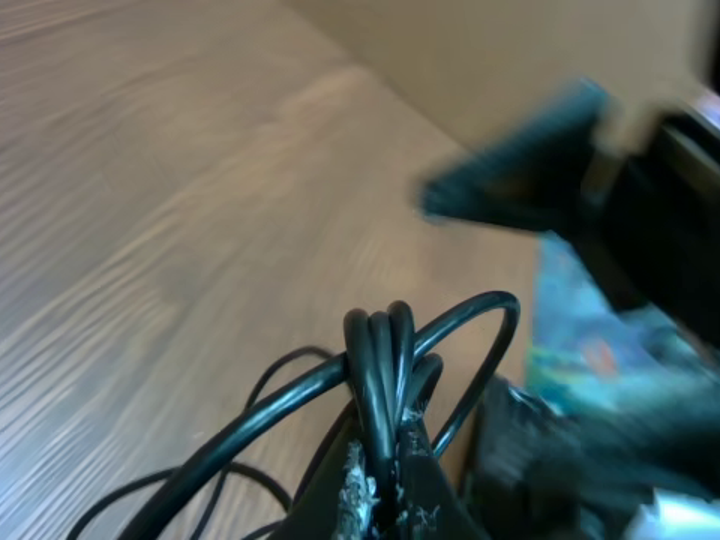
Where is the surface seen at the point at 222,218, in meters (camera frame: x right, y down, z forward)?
(-0.131, -0.050, 0.479)

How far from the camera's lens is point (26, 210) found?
387 millimetres

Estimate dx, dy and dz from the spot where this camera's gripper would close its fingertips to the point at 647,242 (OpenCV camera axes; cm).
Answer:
(10.3, -4.4, 8.1)

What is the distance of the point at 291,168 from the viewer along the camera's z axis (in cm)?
56.5

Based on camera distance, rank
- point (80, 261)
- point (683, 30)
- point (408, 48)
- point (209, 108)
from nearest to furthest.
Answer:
point (80, 261)
point (209, 108)
point (683, 30)
point (408, 48)

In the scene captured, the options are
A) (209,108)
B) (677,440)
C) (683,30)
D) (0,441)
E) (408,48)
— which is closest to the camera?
(677,440)

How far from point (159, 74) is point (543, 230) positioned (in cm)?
48.3

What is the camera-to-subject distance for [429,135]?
2.520 ft

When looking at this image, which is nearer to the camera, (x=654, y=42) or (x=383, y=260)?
(x=383, y=260)

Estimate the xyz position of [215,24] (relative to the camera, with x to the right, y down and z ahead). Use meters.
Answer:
(-0.185, -0.315, 0.636)

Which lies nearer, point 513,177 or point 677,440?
point 677,440

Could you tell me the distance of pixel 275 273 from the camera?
476 mm

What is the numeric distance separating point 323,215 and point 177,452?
0.290 metres

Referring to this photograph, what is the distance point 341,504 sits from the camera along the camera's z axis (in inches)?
2.46

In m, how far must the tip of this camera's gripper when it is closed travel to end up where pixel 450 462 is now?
0.395

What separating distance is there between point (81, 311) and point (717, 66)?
397 millimetres

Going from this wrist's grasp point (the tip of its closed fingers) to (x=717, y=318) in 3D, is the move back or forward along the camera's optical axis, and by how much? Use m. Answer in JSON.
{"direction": "forward", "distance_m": 0.052}

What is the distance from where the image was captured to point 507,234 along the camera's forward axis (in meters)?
0.733

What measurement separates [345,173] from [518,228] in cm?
42.7

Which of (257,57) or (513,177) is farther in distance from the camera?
(257,57)

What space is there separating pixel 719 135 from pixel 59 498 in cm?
38.4

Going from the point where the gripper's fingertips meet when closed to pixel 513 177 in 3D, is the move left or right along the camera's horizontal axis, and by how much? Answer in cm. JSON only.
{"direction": "right", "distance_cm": 5.4}

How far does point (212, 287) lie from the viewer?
43.3cm

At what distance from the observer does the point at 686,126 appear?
16.4 cm

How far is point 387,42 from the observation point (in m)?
0.742

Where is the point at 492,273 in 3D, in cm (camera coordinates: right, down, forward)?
(18.2, 0.5, 65.8)

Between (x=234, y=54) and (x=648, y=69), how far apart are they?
546mm
